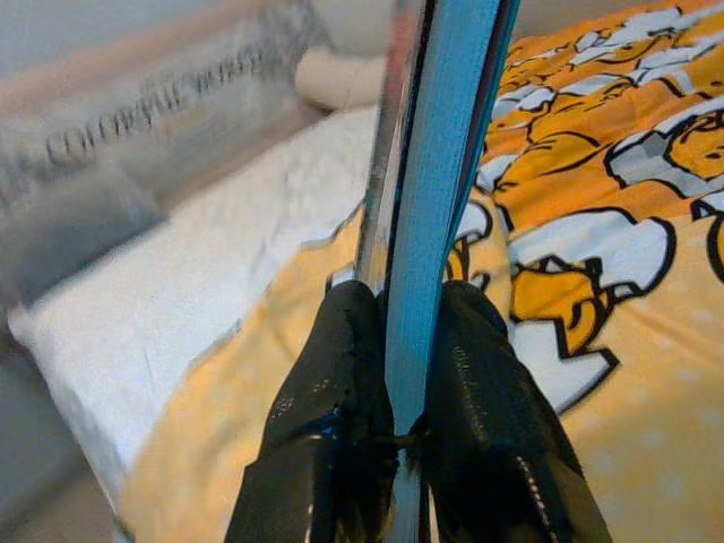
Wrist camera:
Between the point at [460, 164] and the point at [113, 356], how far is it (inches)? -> 25.7
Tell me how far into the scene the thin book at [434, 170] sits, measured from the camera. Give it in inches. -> 2.7
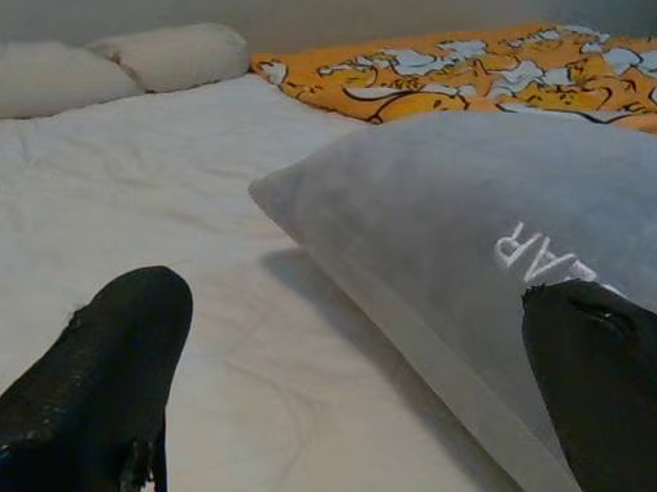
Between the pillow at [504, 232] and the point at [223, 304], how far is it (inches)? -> 10.3
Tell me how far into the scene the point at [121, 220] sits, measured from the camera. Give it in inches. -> 23.1
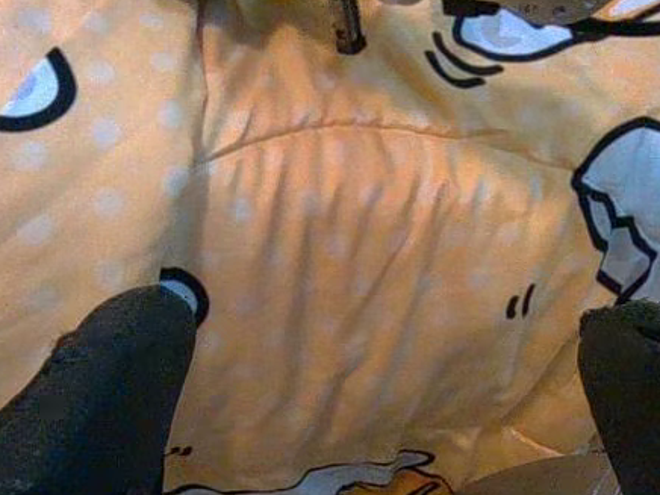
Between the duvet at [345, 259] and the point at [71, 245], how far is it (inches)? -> 4.7
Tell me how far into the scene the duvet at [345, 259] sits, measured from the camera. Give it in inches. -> 11.5
